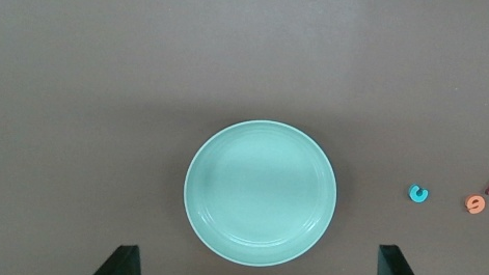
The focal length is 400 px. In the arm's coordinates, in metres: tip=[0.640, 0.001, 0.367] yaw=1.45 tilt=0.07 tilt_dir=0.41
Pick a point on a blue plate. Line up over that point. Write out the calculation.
Blue plate: at (260, 181)
Going straight down, the gripper lands at: (267, 107)
Offset right in the picture ≈ -0.013 m
Offset up in the picture ≈ -0.099 m
Picture right, in the arm's axes = (cos(yaw), sin(yaw)) = (cos(1.45), sin(1.45)) = (0.121, 0.993)
Picture up, in the arm's axes = (-sin(yaw), cos(yaw)) = (-0.993, 0.121)
Move = offset right × picture right + offset up × picture up = -0.013 × (0.121, 0.993) + (-0.099) × (-0.993, 0.121) = (0.097, -0.025) m
Goal = tip + move = (0.640, 0.001) + (0.097, -0.025) = (0.737, -0.024) m
Distance to move = √(0.097² + (-0.025)²) = 0.100 m
Lined up before the move (within 0.02 m)? 0.100 ≥ 0.02, so no
